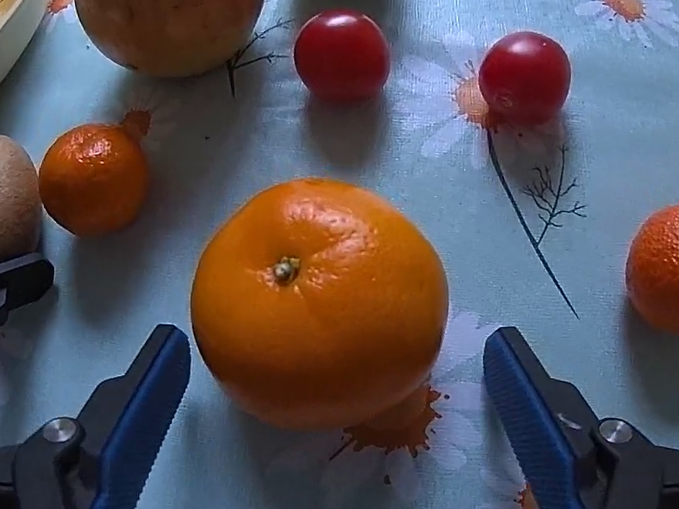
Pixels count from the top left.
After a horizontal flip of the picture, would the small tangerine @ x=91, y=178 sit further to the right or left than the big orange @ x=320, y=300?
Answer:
right
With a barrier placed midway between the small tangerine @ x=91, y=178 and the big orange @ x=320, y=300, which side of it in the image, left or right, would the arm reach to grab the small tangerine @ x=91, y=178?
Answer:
left
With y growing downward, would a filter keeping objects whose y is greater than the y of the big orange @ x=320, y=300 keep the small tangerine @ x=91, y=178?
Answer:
no
